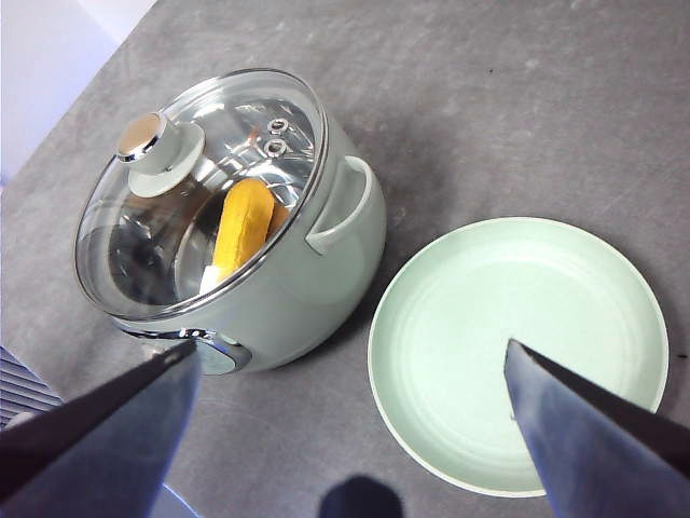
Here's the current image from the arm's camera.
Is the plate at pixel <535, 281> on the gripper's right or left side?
Right for the plate.
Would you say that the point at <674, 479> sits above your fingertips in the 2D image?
No.
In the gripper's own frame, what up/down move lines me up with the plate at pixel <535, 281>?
In the tool frame, the vertical correction needed to align with the plate at pixel <535, 281> is 3.1 in down.
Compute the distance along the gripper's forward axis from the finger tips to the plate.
8.9 in.
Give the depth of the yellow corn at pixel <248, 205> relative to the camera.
Somewhere near 17.0 in.
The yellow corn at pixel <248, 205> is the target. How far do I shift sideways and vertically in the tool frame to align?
The gripper should go 3.6 in left and 1.6 in down.
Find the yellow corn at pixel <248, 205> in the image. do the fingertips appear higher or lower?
In the image, the fingertips appear lower than the yellow corn at pixel <248, 205>.
